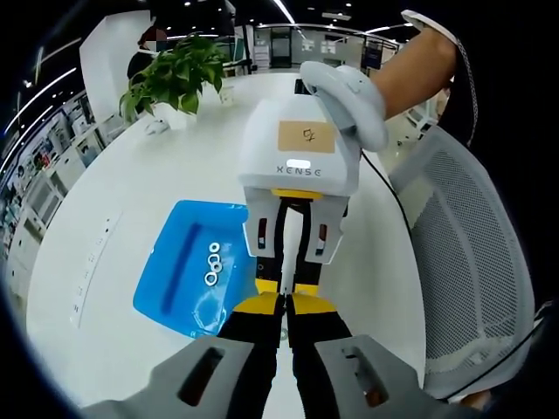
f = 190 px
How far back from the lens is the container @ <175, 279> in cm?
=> 21.1 cm
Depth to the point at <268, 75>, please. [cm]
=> 122.4 cm
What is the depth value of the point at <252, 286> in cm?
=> 21.4 cm
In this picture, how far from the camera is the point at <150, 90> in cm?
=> 36.5 cm
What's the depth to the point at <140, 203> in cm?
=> 31.0 cm
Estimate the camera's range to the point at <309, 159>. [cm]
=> 7.6 cm
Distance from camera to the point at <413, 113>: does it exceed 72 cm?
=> yes
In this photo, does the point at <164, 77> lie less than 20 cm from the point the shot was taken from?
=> no
